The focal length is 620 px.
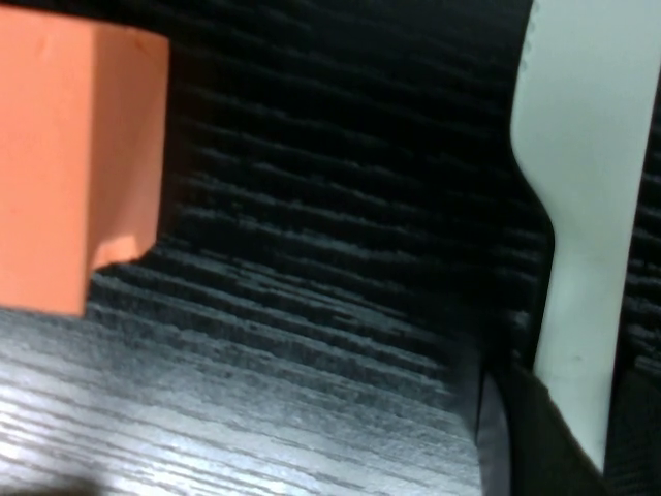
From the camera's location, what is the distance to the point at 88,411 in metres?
0.123

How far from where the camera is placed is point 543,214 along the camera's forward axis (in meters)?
0.106

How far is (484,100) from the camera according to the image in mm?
101

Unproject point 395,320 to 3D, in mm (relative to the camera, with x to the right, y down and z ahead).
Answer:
(12, 12, 113)

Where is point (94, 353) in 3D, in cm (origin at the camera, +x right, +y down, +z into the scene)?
(-4.4, 1.8, 11.9)

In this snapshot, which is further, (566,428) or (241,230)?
(241,230)

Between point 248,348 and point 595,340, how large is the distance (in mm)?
62

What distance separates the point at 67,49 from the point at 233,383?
0.069 m

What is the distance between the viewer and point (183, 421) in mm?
122

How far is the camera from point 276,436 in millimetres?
122

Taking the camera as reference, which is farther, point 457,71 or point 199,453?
point 199,453

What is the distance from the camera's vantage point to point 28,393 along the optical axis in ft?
0.403

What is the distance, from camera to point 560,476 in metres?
0.077

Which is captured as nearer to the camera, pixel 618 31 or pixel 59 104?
pixel 59 104

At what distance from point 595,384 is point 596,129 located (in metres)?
0.045

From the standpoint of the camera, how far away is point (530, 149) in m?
0.102

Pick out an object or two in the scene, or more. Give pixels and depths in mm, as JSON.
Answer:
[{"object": "knife", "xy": [589, 207], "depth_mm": 104}]

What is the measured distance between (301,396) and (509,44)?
2.81 inches
